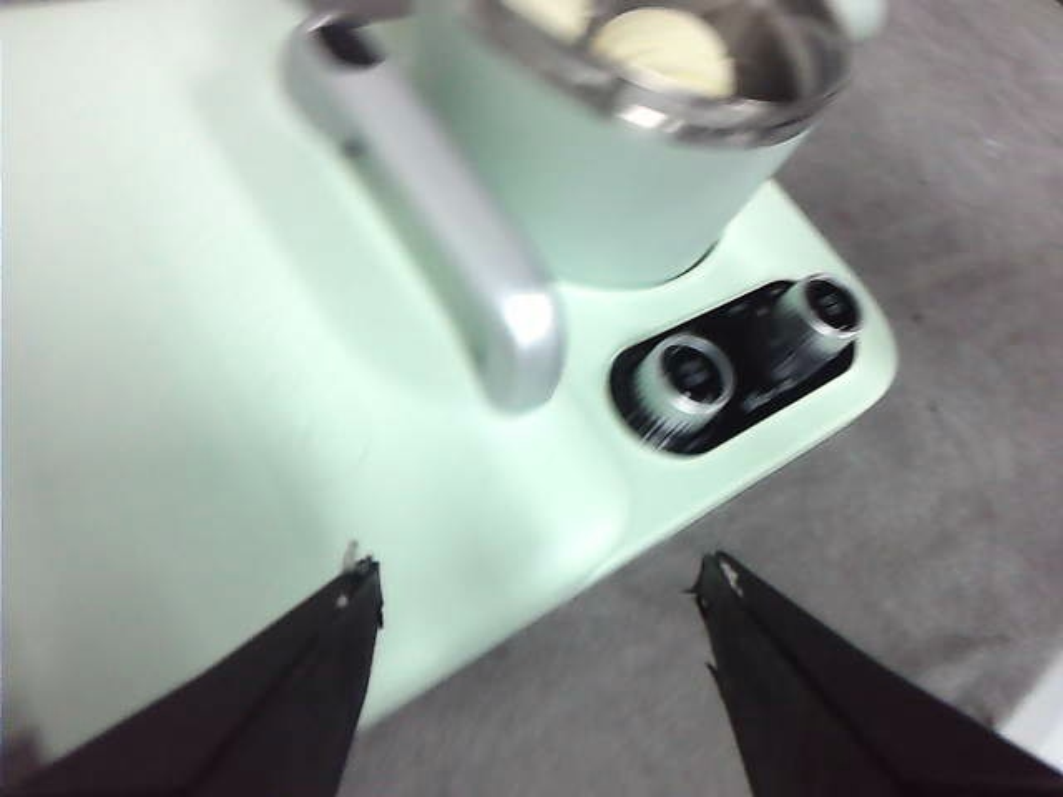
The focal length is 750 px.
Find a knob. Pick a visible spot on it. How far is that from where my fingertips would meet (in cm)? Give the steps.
Where the fingertips would meet: pixel (549, 580), depth ~ 12.3 cm
Knob: pixel (685, 381), depth ~ 27.6 cm
Ahead = object depth - fingertip depth = 27.6 - 12.3 = 15.3 cm
Right of the fingertips ~ 5.1 cm
Down from the fingertips ~ -3.6 cm
Straight-line distance = sqrt(ahead**2 + right**2 + down**2) = sqrt(15.3**2 + 5.1**2 + (-3.6)**2) = 16.5 cm
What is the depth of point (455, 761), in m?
0.264
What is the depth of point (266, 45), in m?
0.274
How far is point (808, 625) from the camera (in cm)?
10.5
